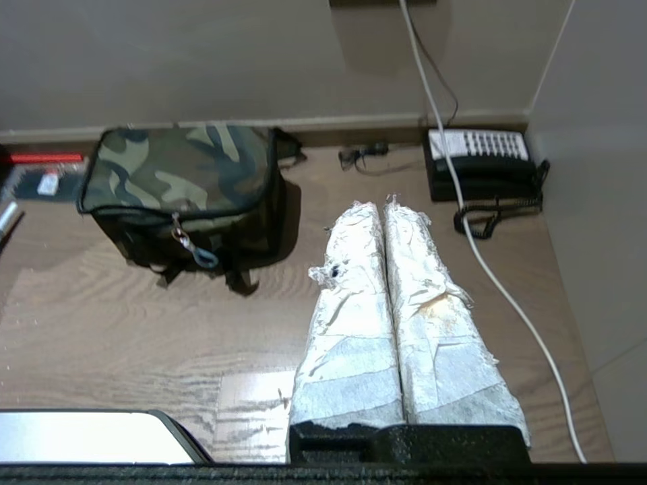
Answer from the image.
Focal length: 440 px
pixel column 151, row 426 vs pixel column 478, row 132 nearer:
Pixel column 151, row 426.
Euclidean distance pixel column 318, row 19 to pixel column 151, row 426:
64.8 cm.
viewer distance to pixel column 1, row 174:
100.2 cm.
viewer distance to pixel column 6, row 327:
81.6 cm.
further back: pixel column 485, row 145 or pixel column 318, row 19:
Pixel column 485, row 145.
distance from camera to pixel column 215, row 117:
92.5 cm.
